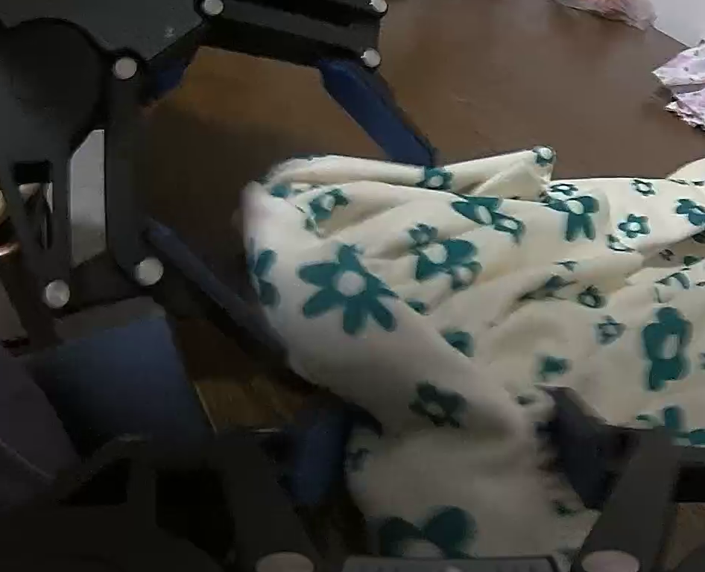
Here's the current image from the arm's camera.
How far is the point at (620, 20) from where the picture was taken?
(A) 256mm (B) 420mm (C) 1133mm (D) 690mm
(D)
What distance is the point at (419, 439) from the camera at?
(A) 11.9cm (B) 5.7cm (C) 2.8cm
(A)
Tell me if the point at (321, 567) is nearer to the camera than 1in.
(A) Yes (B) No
(B)
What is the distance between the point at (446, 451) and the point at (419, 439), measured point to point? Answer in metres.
0.007m.
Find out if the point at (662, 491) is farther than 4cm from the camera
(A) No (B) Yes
(B)
